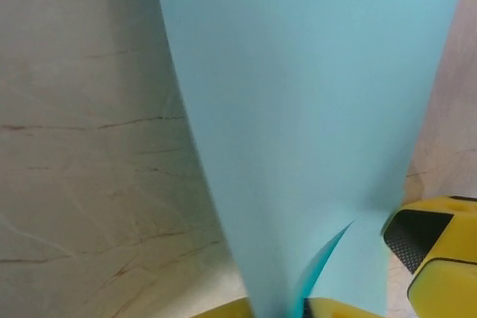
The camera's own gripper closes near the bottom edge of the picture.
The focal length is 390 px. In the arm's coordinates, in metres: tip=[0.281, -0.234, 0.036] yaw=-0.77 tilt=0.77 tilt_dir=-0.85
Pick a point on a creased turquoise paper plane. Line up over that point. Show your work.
Creased turquoise paper plane: at (308, 31)
Going straight down, the gripper lands at: (284, 316)
Offset right in the picture ~ 0.024 m
Offset up in the picture ~ 0.060 m
Picture right, in the arm's axes = (cos(yaw), sin(yaw)) = (cos(-0.77), sin(-0.77)) = (0.718, -0.696)
Picture up, in the arm's axes = (-sin(yaw), cos(yaw)) = (0.696, 0.718)
Move = offset right * picture right + offset up * picture up = 0.024 * (0.718, -0.696) + 0.060 * (0.696, 0.718) = (0.059, 0.026) m
Goal = tip + move = (0.281, -0.234) + (0.059, 0.026) = (0.340, -0.208) m
Length of the move = sqrt(0.059**2 + 0.026**2) = 0.064 m
Lined up before the move (within 0.02 m)? 0.064 >= 0.02, so no
